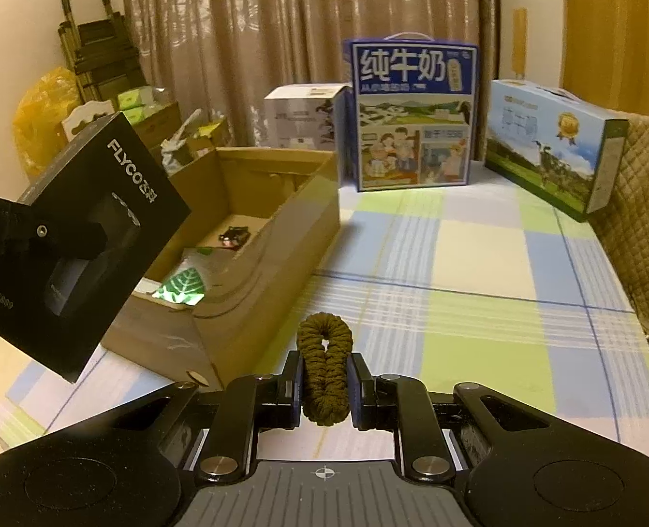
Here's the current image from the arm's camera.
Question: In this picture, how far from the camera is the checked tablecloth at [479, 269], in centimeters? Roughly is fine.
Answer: approx. 47cm

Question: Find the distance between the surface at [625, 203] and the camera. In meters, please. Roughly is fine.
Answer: approx. 0.61m

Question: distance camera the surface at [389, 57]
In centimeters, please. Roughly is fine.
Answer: approx. 52cm

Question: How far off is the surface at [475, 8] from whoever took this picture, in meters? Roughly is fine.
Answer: approx. 1.10m

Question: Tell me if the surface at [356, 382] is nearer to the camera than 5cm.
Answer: no

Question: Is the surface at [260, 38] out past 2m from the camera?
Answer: no

